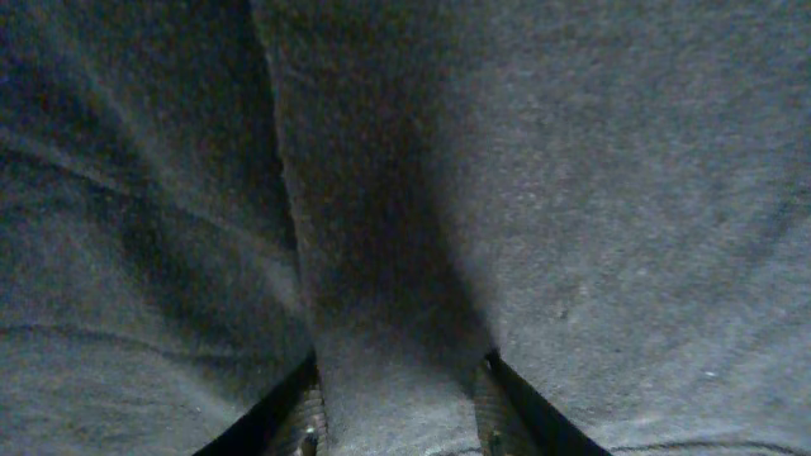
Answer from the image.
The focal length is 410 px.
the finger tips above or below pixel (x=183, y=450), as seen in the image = above
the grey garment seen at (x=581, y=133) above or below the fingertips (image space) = above
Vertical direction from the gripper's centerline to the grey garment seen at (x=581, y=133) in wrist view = up
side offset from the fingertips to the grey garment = 3 cm to the right
